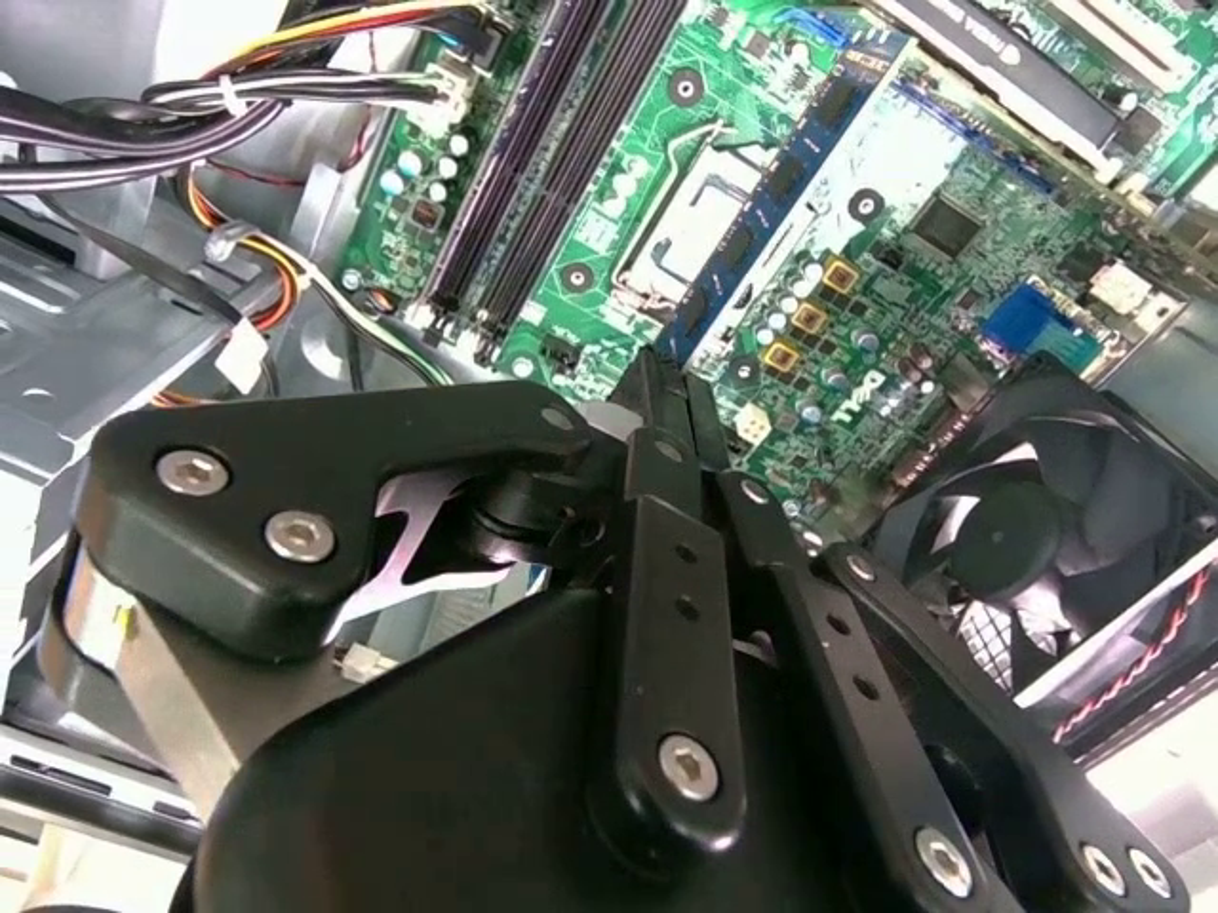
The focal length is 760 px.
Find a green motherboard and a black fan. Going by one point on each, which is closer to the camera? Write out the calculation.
Green motherboard: at (948, 248), depth ≈ 27.0 cm
Black fan: at (1051, 518), depth ≈ 20.6 cm
Comparison: 20.6 < 27.0
Closer to the camera: black fan
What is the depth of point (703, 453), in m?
0.135
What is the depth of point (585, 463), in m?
0.117
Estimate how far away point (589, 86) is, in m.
0.246
